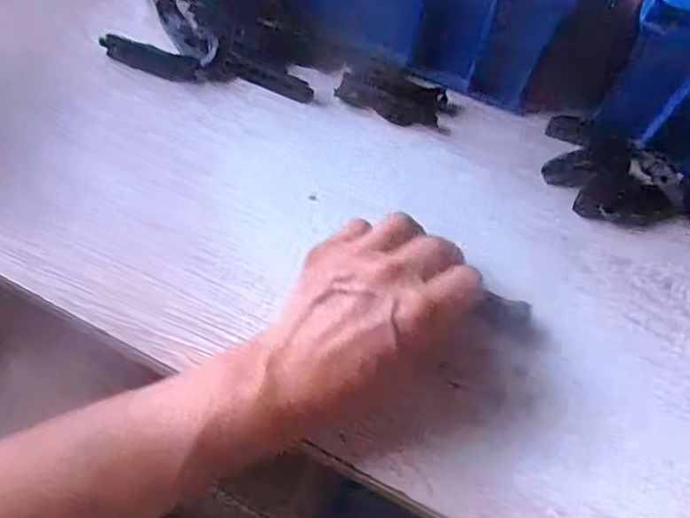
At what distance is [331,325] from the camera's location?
327 mm

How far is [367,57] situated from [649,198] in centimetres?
22.2

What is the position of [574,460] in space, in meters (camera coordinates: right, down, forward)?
(0.131, 0.115, 0.366)

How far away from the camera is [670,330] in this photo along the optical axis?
404 millimetres

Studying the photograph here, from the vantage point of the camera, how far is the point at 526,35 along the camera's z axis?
42.6 centimetres

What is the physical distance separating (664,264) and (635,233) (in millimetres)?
27

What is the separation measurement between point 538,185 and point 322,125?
0.158 meters

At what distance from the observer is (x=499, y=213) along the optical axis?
432mm

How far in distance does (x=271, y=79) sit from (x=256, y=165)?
0.070 meters

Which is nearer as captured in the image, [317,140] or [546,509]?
[546,509]

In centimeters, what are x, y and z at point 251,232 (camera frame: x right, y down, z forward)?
(-6.3, -1.8, 42.0)

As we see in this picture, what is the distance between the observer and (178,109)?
0.461 m

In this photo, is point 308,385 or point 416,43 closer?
point 308,385

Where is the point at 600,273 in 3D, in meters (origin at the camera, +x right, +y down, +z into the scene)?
(0.165, 0.009, 0.418)

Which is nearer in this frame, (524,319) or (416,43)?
(524,319)

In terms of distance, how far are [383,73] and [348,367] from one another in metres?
0.245

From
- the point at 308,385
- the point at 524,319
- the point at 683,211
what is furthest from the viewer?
the point at 683,211

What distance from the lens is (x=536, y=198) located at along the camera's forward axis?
440mm

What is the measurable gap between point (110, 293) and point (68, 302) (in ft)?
0.083

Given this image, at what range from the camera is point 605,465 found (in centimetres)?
36.7

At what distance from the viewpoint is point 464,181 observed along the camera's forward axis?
0.444 meters

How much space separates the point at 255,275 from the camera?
0.402 metres

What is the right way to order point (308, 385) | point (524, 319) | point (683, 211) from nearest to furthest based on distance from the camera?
point (308, 385) < point (524, 319) < point (683, 211)
